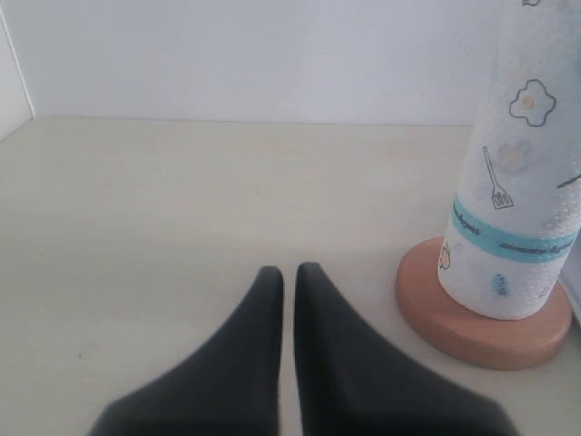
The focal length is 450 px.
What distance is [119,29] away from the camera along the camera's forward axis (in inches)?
24.47

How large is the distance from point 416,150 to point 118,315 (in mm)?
419

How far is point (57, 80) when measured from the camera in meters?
0.674

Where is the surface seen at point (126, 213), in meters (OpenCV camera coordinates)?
(-0.172, 0.017, 0.475)

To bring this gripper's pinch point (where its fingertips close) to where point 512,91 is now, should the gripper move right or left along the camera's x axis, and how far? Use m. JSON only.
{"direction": "right", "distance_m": 0.117}

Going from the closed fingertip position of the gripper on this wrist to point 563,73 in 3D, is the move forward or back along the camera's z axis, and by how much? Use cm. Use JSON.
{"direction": "forward", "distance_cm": 9.9}

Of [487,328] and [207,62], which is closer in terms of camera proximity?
[487,328]

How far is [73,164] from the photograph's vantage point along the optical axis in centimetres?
57.2

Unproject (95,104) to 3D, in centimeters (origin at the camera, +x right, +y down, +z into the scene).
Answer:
(-29.6, -14.4, 68.9)

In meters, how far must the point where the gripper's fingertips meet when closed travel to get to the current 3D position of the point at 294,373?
0.207

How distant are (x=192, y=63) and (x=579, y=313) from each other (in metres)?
0.542

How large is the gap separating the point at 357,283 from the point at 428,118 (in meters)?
0.376

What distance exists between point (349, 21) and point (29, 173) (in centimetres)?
44.9

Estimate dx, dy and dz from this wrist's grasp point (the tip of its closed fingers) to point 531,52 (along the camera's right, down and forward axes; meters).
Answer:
(0.119, -0.104, 0.104)

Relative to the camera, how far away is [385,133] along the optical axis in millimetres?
643

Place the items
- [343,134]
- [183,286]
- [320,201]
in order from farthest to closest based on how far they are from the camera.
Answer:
[343,134], [320,201], [183,286]

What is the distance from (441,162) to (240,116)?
0.989 feet

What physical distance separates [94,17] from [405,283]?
545 millimetres

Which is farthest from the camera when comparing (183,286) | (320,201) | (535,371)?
(320,201)

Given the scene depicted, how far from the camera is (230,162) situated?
22.58 inches

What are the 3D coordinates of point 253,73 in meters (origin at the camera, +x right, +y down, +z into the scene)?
(-0.050, -0.179, 0.642)

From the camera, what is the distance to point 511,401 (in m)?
0.286

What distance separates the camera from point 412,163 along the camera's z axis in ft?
1.848

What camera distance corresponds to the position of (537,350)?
0.965 feet

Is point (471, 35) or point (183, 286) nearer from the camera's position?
point (183, 286)

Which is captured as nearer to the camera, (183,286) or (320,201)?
(183,286)

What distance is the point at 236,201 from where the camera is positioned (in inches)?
19.40
